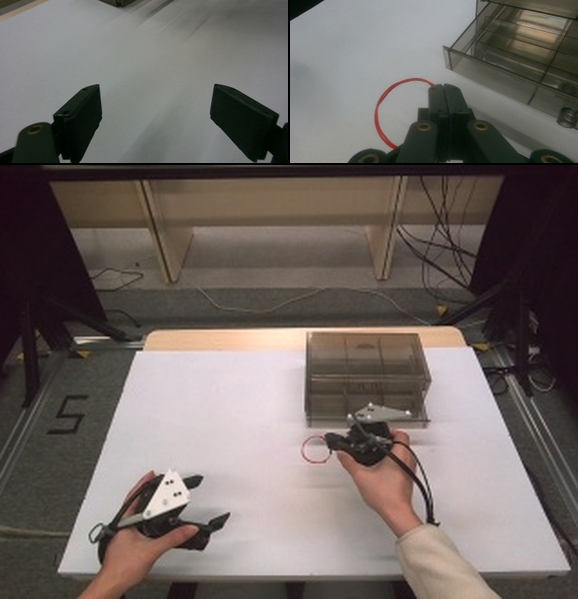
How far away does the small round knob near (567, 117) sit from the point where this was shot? 0.112m
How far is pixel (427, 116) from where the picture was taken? 0.085m
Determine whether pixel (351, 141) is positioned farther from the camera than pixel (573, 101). yes
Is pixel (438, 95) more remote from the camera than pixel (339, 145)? no
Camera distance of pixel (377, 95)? 0.211m
